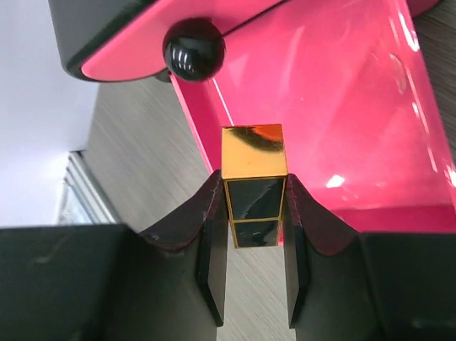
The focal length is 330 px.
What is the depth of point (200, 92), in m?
0.264
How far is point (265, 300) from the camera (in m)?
0.362
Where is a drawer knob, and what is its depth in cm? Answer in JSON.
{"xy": [194, 52], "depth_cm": 15.2}
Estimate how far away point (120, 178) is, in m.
0.537
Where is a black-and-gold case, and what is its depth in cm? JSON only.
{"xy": [254, 174], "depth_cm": 12.3}
